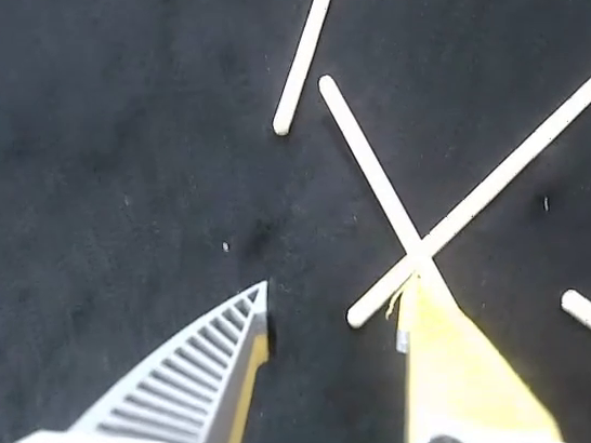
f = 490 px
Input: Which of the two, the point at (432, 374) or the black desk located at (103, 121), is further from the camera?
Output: the black desk located at (103, 121)
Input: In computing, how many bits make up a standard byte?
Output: A standard byte is made up of eight bits.
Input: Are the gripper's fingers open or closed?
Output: Open
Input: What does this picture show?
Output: Several thin, pale sticks lie scattered on a dark surface, with the two fingers of a gripper reaching in from the bottom.
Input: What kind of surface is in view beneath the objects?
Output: A dark, nearly black flat surface
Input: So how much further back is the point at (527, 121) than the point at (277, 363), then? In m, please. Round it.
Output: 0.03 meters
